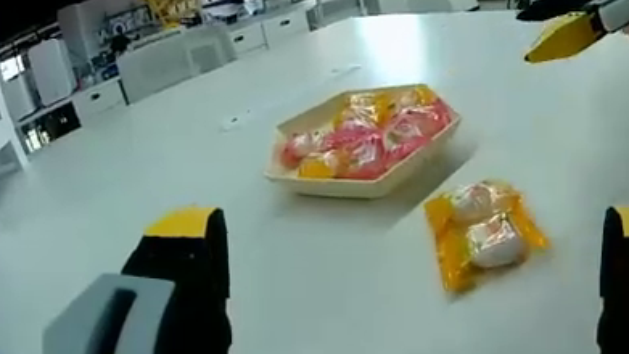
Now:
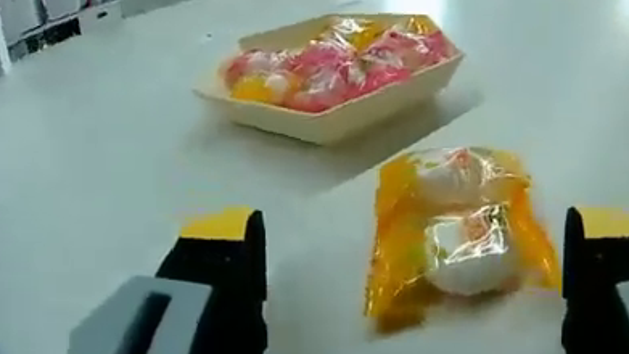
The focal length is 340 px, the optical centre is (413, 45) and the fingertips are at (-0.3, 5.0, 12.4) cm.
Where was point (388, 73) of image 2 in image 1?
[413, 141]
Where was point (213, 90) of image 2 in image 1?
[276, 173]
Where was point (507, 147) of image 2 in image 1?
[503, 177]
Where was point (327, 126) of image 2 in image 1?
[381, 186]
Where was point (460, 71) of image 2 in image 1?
[461, 128]
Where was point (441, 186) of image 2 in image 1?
[468, 209]
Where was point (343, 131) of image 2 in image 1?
[391, 186]
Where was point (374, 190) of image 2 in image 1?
[424, 220]
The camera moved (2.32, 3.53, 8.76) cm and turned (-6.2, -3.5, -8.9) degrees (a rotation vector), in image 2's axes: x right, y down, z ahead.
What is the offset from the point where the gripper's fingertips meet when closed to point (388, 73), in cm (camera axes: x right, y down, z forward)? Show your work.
Match in image 1: (413, 141)
Lens distortion: small
Without the rotation = (413, 141) rotated by (6.2, 3.5, 8.9) degrees = (422, 103)
Parallax in x = 422 - 388 = 34 px
Pixels from centre = 422 - 413 = 9 px
Depth = (focal length · move right - pixels from centre · move ahead) / parallax = (340 · 2.32 - 9 · 8.76) / 34 = (788.8 - 78.84) / 34 = 709.96 / 34 = 20.9 cm
Right of the camera = (x - centre x) · depth / focal length = (388 - 413) · 20.9 / 340 = -1.5 cm
Down from the camera = (y - centre y) · depth / focal length = (73 - 45) · 20.9 / 340 = 1.7 cm
From the fingertips = (right, down, depth) - fingertips = (-1.5, 1.7, 20.9) - (-0.3, 5.0, 12.4) = (-1.2, -3.3, 8.5) cm
Is that point where the fingertips would close? no
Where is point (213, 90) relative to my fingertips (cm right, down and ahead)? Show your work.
Match in image 1: (276, 173)
Lens distortion: too large to triangulate
Depth by eye ≈ 22.1 cm
Right of the camera ≈ -15.0 cm
Down from the camera ≈ 3.4 cm
From the fingertips = (right, down, depth) - fingertips = (-15.0, 3.4, 22.1) - (-0.3, 5.0, 12.4) = (-14.7, -1.6, 9.7) cm
Is that point where the fingertips would close? no
